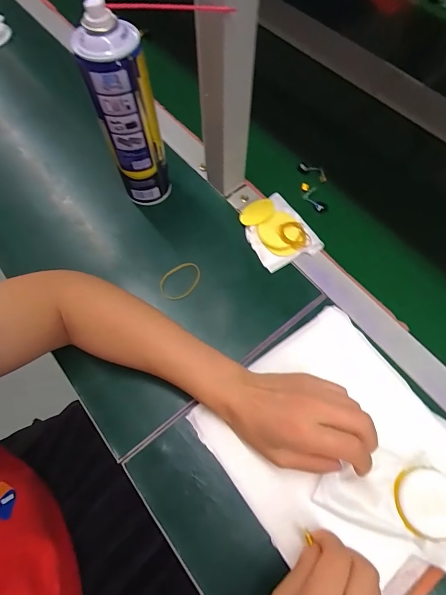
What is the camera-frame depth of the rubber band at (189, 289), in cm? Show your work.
Edges: (162, 294), (199, 268)
Actual size across the view ≈ 5.9 cm
Size in the image = √((199 − 162)² + (294 − 268)²) = 45 px
Focal length ≈ 340 px
Depth = focal length × actual size ÷ size in the image = 340 × 5.9 ÷ 45 = 44.6 cm
